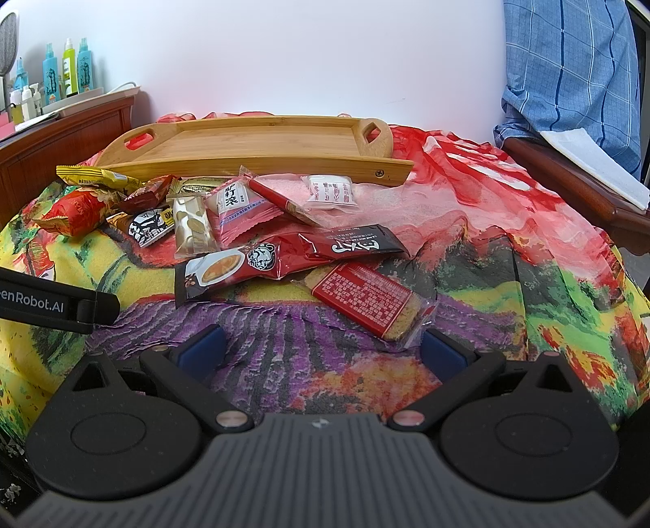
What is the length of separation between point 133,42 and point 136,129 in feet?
1.691

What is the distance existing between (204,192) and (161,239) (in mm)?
59

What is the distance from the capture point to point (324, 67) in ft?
2.050

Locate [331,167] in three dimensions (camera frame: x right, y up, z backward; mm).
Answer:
(9, 84, -272)

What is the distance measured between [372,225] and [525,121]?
0.620 meters

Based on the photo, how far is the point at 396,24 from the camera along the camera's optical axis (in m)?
0.543

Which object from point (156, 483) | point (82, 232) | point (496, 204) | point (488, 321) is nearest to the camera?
point (156, 483)

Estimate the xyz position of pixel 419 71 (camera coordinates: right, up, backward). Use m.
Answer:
(0.237, 0.454, -0.605)

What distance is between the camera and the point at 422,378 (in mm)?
138

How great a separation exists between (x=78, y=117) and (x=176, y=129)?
25.9cm

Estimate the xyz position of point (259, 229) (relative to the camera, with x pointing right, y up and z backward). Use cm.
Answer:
(-4.3, 2.0, -20.7)

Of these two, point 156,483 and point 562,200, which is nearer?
point 156,483

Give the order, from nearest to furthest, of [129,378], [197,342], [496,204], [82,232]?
[129,378] → [197,342] → [82,232] → [496,204]

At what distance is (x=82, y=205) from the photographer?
19.1 centimetres

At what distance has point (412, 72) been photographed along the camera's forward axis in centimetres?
61.1

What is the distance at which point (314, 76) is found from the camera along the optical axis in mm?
640

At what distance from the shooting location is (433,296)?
17.4 centimetres

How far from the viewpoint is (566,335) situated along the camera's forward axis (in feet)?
0.492

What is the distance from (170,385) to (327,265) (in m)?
0.129

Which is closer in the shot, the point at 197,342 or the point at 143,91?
the point at 197,342

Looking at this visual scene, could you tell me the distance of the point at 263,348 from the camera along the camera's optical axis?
14.9cm

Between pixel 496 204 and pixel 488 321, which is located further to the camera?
pixel 496 204
